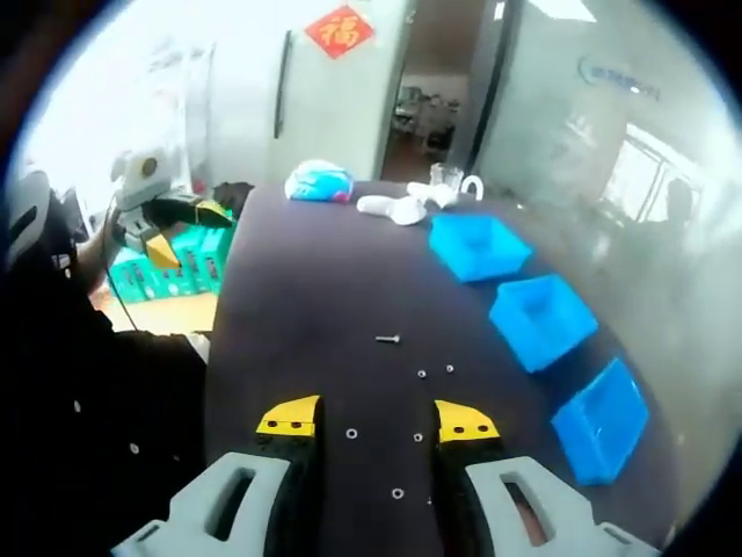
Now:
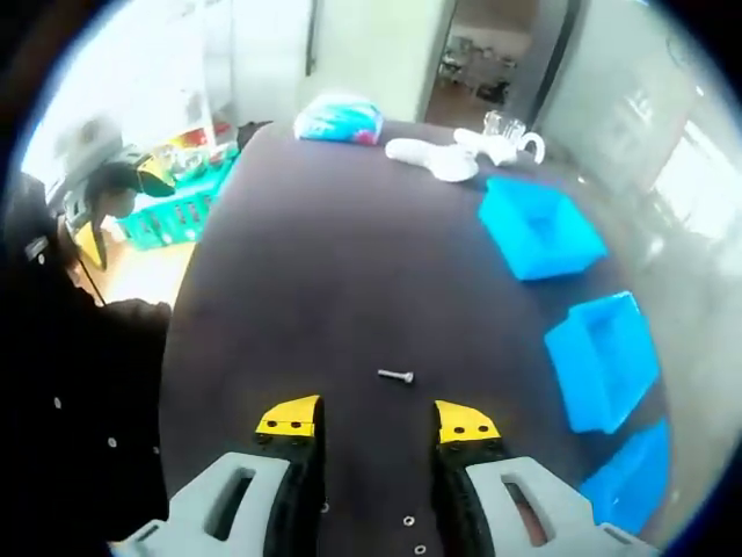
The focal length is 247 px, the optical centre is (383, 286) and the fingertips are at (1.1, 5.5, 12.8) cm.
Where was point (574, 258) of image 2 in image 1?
[506, 261]
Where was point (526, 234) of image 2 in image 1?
[465, 250]
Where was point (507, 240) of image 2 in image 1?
[451, 257]
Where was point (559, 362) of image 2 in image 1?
[503, 328]
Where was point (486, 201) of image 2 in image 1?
[433, 233]
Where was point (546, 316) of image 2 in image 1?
[487, 302]
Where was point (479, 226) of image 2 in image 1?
[430, 252]
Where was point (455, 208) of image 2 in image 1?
[411, 242]
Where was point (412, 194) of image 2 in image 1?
[380, 236]
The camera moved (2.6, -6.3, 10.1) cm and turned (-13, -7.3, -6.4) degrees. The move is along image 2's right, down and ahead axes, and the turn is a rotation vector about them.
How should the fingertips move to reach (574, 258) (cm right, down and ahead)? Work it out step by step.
In image 1: (506, 261)
Lens distortion: too large to triangulate
Depth by eye ~ 22.5 cm
Right of the camera ~ 22.5 cm
Down from the camera ~ -3.4 cm
From the fingertips = (right, down, depth) - fingertips = (22.5, -3.4, 22.5) - (1.1, 5.5, 12.8) = (21.4, -8.9, 9.7) cm
Between the fingers? no
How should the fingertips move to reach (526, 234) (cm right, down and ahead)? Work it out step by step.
In image 1: (465, 250)
Lens distortion: too large to triangulate
Depth by eye ~ 21.9 cm
Right of the camera ~ 14.7 cm
Down from the camera ~ -5.3 cm
From the fingertips = (right, down, depth) - fingertips = (14.7, -5.3, 21.9) - (1.1, 5.5, 12.8) = (13.6, -10.8, 9.1) cm
Between the fingers? no
